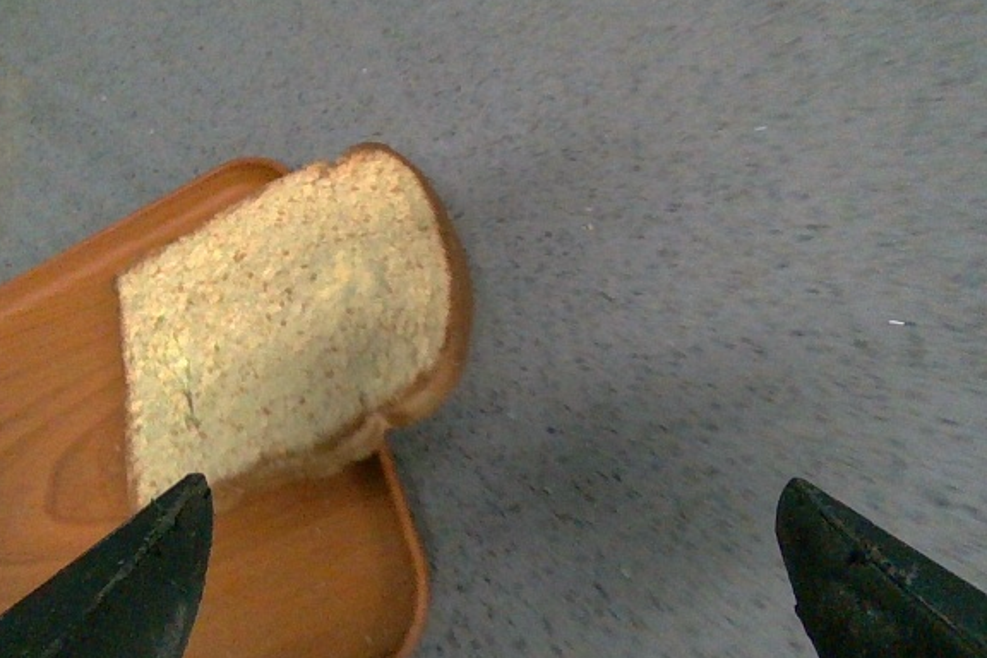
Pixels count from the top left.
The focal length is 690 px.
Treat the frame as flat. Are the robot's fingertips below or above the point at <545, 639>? above
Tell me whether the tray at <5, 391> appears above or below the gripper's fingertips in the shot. above
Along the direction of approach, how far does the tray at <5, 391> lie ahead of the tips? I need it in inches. 7.1 in
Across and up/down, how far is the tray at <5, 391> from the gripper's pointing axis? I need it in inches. 8.1 in left and 4.1 in down
